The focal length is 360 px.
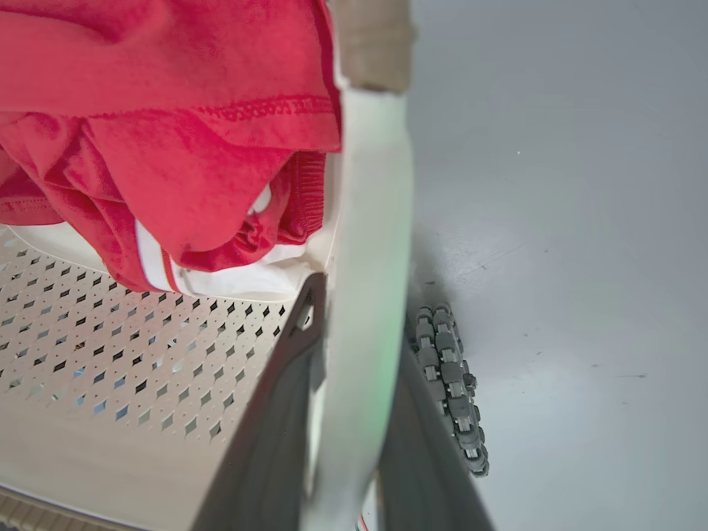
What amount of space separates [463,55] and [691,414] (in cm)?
62.4

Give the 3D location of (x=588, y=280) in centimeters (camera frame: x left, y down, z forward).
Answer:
(-29.4, 1.9, 47.0)

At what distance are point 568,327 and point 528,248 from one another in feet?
0.46

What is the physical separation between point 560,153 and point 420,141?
0.15 m

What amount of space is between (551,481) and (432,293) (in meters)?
0.47

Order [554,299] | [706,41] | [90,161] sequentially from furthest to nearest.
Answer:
1. [554,299]
2. [706,41]
3. [90,161]

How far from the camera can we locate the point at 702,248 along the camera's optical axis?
0.44 m

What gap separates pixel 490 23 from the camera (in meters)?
0.36

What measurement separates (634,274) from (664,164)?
0.14 metres

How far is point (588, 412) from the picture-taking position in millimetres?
584

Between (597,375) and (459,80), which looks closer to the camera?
(459,80)

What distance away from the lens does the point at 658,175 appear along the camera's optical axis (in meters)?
0.41

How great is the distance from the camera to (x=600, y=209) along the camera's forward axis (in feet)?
1.40

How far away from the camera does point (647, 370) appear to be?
530mm

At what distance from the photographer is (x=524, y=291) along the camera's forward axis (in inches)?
19.15

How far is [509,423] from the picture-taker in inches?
24.35

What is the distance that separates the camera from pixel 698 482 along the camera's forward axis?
2.072 ft

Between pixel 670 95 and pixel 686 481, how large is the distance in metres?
0.66

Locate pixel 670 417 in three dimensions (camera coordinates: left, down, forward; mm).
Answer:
(-486, 235, 569)

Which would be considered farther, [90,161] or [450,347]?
[450,347]

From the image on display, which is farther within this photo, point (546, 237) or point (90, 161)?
point (546, 237)

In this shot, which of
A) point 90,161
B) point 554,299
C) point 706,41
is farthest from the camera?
point 554,299

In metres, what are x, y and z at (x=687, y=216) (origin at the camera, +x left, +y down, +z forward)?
(-0.379, -0.056, 0.422)
